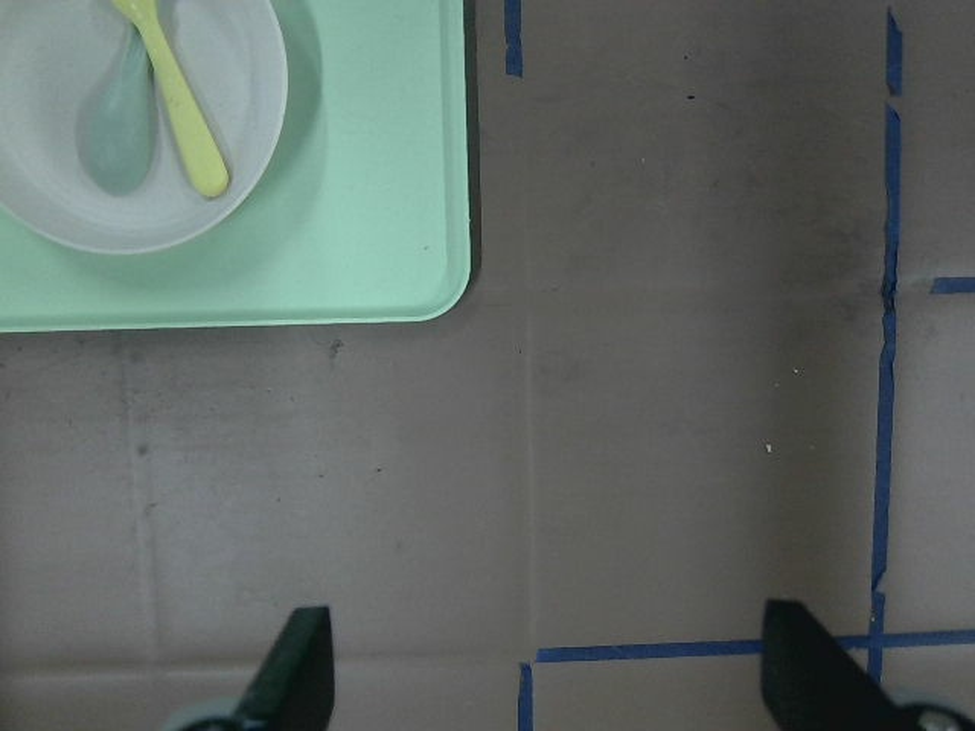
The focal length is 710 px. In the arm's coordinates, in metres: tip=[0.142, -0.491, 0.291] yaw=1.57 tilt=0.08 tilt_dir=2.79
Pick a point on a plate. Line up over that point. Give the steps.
Plate: at (63, 46)
Going straight down, the gripper lands at: (499, 438)
Error right in the image ~ -0.256 m
Error up in the image ~ 0.245 m
Image right, in the arm's axes = (cos(yaw), sin(yaw)) = (cos(1.57), sin(1.57)) = (0.001, 1.000)
Image up, in the arm's axes = (-sin(yaw), cos(yaw)) = (-1.000, 0.001)
Move = error right * image right + error up * image up = -0.256 * (0.001, 1.000) + 0.245 * (-1.000, 0.001) = (-0.245, -0.256) m
Target = tip + move = (0.142, -0.491) + (-0.245, -0.256) = (-0.103, -0.747) m
Distance to move = sqrt((-0.245)**2 + (-0.256)**2) = 0.354 m
Lined up before moving (within 0.02 m)? 0.354 >= 0.02, so no
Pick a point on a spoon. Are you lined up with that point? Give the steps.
Spoon: at (116, 122)
Going straight down, the gripper lands at: (499, 438)
Error right in the image ~ -0.227 m
Error up in the image ~ 0.200 m
Image right, in the arm's axes = (cos(yaw), sin(yaw)) = (cos(1.57), sin(1.57)) = (0.001, 1.000)
Image up, in the arm's axes = (-sin(yaw), cos(yaw)) = (-1.000, 0.001)
Move = error right * image right + error up * image up = -0.227 * (0.001, 1.000) + 0.200 * (-1.000, 0.001) = (-0.200, -0.227) m
Target = tip + move = (0.142, -0.491) + (-0.200, -0.227) = (-0.058, -0.718) m
Distance to move = sqrt((-0.200)**2 + (-0.227)**2) = 0.303 m
Lined up (within 0.02 m)? 0.303 >= 0.02, so no
